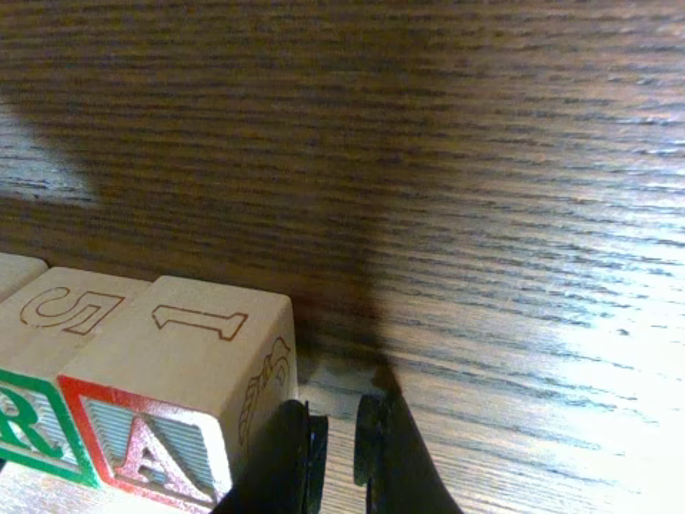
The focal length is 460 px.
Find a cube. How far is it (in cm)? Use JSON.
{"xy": [176, 384], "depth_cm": 7.2}
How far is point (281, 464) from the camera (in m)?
0.06
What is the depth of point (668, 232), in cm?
6.3
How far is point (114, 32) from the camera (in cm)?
7.4
